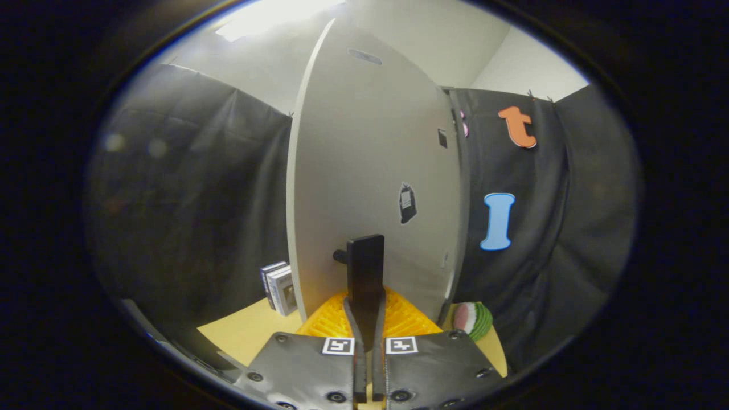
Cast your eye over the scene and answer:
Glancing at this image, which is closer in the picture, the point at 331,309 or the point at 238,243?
the point at 331,309

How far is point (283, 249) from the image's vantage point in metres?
0.933

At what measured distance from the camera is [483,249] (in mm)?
679

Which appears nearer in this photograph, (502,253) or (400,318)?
(400,318)

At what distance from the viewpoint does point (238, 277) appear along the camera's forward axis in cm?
69.5

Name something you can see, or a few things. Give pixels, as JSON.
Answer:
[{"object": "cabinet door", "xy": [364, 170]}]

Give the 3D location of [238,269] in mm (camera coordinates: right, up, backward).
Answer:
(-632, -318, -703)

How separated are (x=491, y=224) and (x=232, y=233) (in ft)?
3.752

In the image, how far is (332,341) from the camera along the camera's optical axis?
0.066 m

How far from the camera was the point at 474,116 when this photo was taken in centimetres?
63.3

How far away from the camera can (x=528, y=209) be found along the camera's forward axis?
57.4 centimetres

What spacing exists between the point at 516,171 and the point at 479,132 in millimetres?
247

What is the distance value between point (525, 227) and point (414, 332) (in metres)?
0.819

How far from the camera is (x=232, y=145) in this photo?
654 millimetres

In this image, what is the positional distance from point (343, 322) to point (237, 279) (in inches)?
36.21

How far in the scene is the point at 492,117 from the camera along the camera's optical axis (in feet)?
1.952

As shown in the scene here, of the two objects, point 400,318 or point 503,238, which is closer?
point 400,318

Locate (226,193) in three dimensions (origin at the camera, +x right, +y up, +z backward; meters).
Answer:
(-0.648, 0.100, -0.665)
